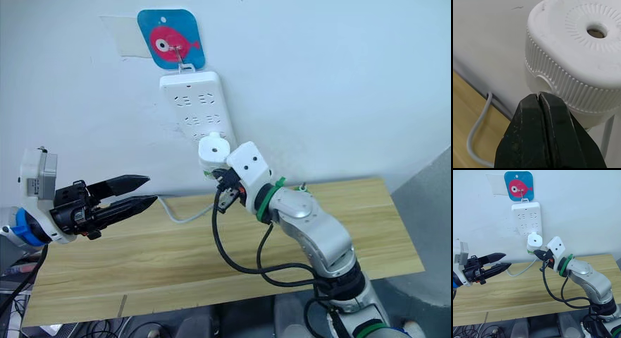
**What depth does the camera see the spot at pixel (597, 22) at in inches?**
3.9 in

**What is the Euclidean distance between the heater at (595, 50) and the spot at pixel (610, 27) in inches?**
0.7 in

**Which of the spot at pixel (510, 60) and the heater at (595, 50) is at the greater distance from the camera?**
the spot at pixel (510, 60)

**what is distance of the spot at pixel (598, 52) to the camera
I need it in inches.**
3.5 in

**Is it more than 8 in from the camera to the spot at pixel (560, 43)? Reply YES or NO.**
NO

**Camera distance of the spot at pixel (537, 44) in inches?**
3.7 in

**Give me the range from the camera to the spot at pixel (557, 32). I need it in inches.**
3.7 in

**Depth estimate for the spot at pixel (610, 27), please. I need it in inches.**
3.9 in

